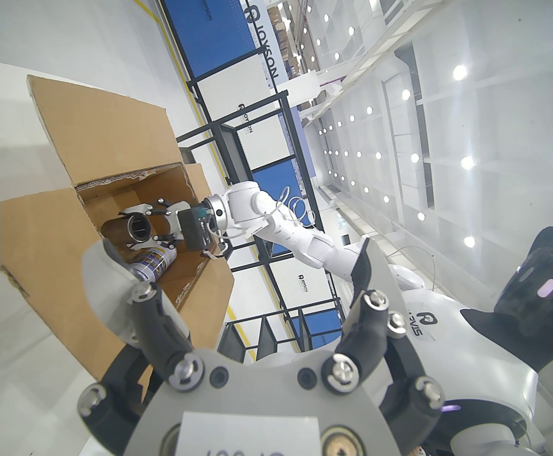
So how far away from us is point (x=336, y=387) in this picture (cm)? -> Depth: 5.2 centimeters.
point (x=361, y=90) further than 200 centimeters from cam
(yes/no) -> yes
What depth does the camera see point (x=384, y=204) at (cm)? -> Its depth is about 574.1 centimeters.
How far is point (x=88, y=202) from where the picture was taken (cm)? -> I'd say 39.6 centimeters.
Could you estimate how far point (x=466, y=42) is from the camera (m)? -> 2.807 meters or so.
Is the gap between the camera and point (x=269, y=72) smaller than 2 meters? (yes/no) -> no
